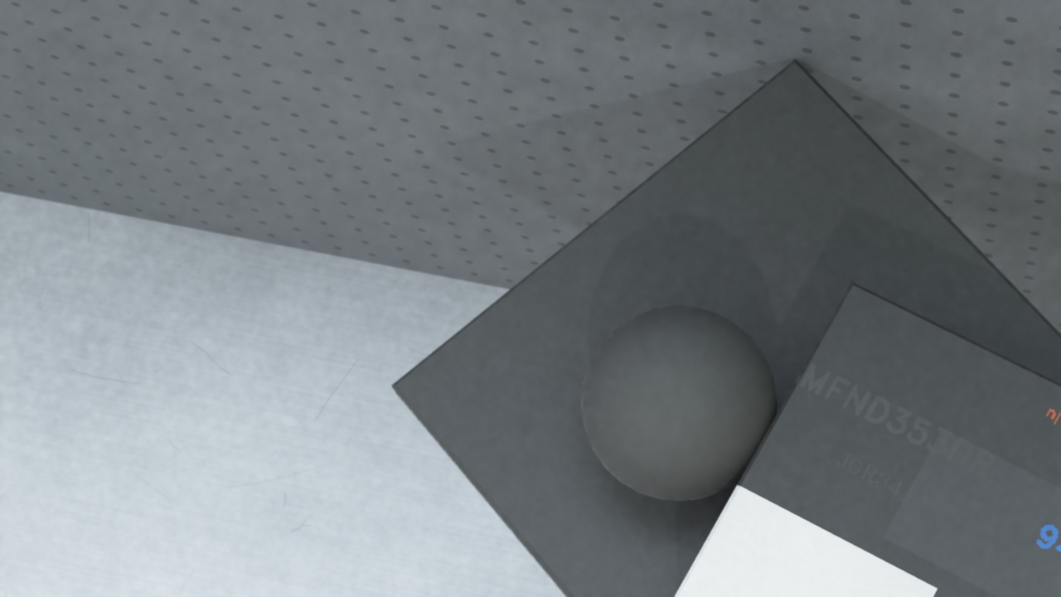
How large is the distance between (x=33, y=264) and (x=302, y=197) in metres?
0.109

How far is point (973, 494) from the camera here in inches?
19.98

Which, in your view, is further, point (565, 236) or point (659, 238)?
point (565, 236)

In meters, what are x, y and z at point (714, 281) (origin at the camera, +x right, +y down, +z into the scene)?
(0.039, -0.004, 0.558)

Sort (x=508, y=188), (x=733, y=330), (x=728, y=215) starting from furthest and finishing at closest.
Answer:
1. (x=508, y=188)
2. (x=728, y=215)
3. (x=733, y=330)

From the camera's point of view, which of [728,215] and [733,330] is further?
[728,215]

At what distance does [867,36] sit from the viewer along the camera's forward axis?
1.819 feet

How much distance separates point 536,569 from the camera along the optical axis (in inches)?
29.95

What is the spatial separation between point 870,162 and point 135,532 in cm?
30.8

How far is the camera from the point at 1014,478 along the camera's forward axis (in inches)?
19.97

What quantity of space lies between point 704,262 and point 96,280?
30.4 cm

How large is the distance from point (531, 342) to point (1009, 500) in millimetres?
111

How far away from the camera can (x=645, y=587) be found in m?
0.538

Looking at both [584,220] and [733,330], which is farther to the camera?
[584,220]

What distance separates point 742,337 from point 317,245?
296 mm

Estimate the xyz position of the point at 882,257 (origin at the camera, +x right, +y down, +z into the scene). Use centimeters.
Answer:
(7.5, -0.9, 55.5)

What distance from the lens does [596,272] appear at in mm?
562

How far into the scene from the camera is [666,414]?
51.0cm

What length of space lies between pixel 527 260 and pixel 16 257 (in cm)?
17.0

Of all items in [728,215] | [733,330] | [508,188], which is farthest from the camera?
[508,188]

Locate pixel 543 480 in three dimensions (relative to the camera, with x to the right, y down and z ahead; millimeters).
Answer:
(3, 38, 549)

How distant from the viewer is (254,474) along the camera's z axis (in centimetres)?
78.2

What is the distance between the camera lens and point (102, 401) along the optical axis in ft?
2.611
